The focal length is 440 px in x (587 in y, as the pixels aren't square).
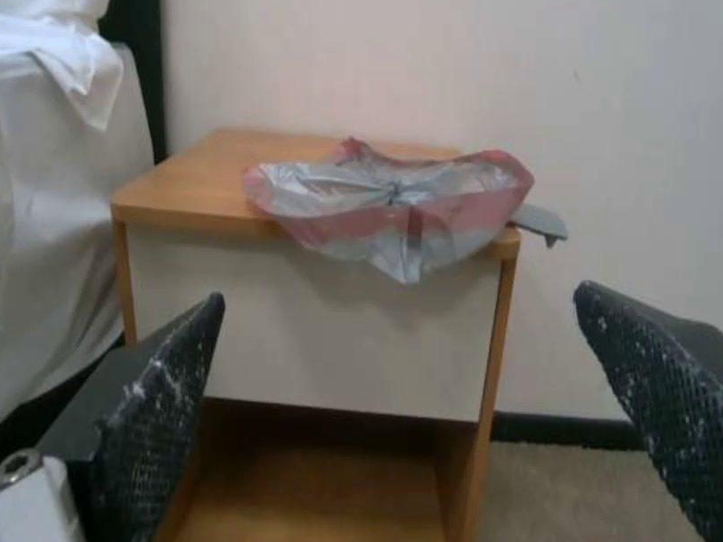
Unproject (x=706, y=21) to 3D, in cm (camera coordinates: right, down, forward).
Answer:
(48.1, -26.1, 59.6)

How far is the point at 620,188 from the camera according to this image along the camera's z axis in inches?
26.87

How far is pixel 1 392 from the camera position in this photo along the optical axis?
38.0 cm

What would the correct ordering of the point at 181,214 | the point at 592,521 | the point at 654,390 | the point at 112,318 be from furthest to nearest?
the point at 592,521 → the point at 112,318 → the point at 181,214 → the point at 654,390

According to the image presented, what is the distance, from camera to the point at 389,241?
1.167 ft

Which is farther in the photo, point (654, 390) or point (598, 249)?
point (598, 249)

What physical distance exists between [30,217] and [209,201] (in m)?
0.17

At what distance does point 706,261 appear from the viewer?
707 millimetres

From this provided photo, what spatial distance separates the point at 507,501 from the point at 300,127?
607 millimetres

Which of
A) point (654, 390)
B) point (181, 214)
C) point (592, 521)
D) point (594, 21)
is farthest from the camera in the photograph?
point (592, 521)

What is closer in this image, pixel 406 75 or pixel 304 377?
pixel 304 377

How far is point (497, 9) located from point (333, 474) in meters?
0.59

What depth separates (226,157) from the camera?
54.9cm

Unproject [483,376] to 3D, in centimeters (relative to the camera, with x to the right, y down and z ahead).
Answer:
(12.9, 8.4, 45.9)

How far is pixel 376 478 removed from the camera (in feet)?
2.35

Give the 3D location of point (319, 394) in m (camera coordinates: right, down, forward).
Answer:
(-0.045, 0.100, 0.470)

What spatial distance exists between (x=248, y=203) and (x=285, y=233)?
55mm

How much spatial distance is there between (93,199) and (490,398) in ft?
1.53

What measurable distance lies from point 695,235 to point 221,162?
73.2cm

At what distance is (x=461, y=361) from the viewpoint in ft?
1.48

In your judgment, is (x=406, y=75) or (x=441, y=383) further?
(x=406, y=75)

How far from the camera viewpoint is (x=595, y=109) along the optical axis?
2.126 feet

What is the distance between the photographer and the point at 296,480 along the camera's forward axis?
2.308 feet
